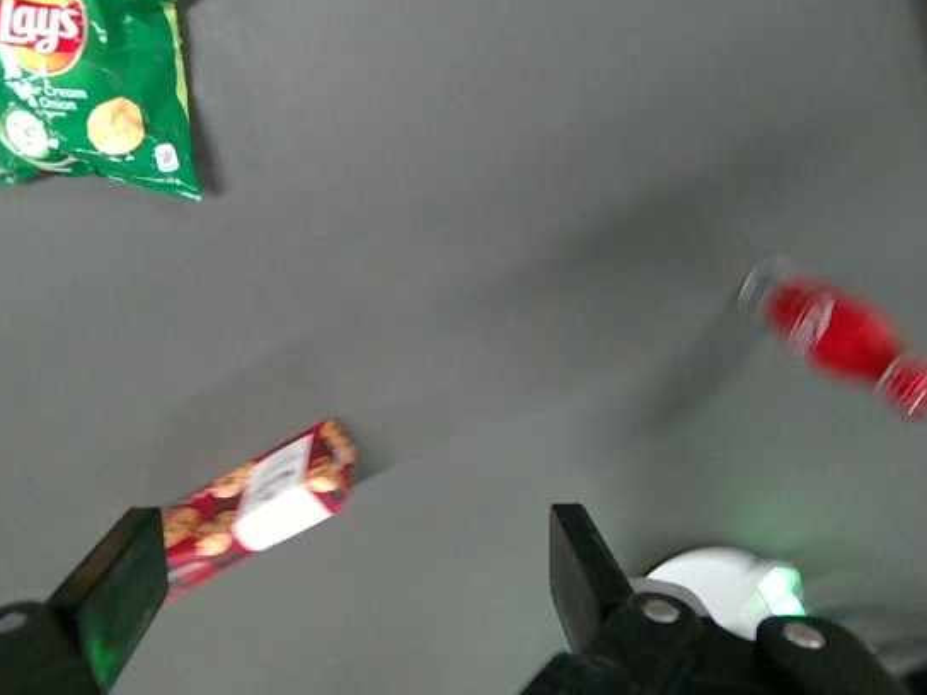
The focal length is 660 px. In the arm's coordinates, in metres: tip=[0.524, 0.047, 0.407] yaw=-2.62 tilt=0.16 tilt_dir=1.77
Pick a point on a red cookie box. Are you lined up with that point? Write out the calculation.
Red cookie box: pixel (259, 508)
Where the gripper would land: (408, 204)
Error right in the picture ≈ -0.123 m
Error up in the picture ≈ -0.243 m
Picture right, in the arm's axes = (cos(yaw), sin(yaw)) = (cos(-2.62), sin(-2.62)) = (-0.867, -0.498)
Picture up, in the arm's axes = (-sin(yaw), cos(yaw)) = (0.498, -0.867)
Move = error right · picture right + error up · picture up = -0.123 · (-0.867, -0.498) + (-0.243) · (0.498, -0.867) = (-0.014, 0.272) m
New position = tip + move = (0.524, 0.047) + (-0.014, 0.272) = (0.510, 0.319) m
Distance to move = √((-0.014)² + 0.272²) = 0.272 m
Lined up (within 0.02 m)? 0.272 ≥ 0.02, so no
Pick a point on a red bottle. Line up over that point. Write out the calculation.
Red bottle: pixel (839, 339)
Where the gripper would land: (408, 204)
Error right in the picture ≈ 0.285 m
Error up in the picture ≈ -0.064 m
Picture right, in the arm's axes = (cos(yaw), sin(yaw)) = (cos(-2.62), sin(-2.62)) = (-0.867, -0.498)
Picture up, in the arm's axes = (-sin(yaw), cos(yaw)) = (0.498, -0.867)
Move = error right · picture right + error up · picture up = 0.285 · (-0.867, -0.498) + (-0.064) · (0.498, -0.867) = (-0.279, -0.086) m
New position = tip + move = (0.524, 0.047) + (-0.279, -0.086) = (0.245, -0.039) m
Distance to move = √((-0.279)² + (-0.086)²) = 0.292 m
Lined up already (within 0.02 m)? 0.292 ≥ 0.02, so no
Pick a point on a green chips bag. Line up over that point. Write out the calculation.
Green chips bag: pixel (72, 40)
Where the gripper would land: (408, 204)
Error right in the picture ≈ -0.218 m
Error up in the picture ≈ 0.126 m
Picture right, in the arm's axes = (cos(yaw), sin(yaw)) = (cos(-2.62), sin(-2.62)) = (-0.867, -0.498)
Picture up, in the arm's axes = (-sin(yaw), cos(yaw)) = (0.498, -0.867)
Move = error right · picture right + error up · picture up = -0.218 · (-0.867, -0.498) + 0.126 · (0.498, -0.867) = (0.252, -0.001) m
New position = tip + move = (0.524, 0.047) + (0.252, -0.001) = (0.776, 0.046) m
Distance to move = √(0.252² + (-0.001)²) = 0.252 m
Lined up already (within 0.02 m)? 0.252 ≥ 0.02, so no
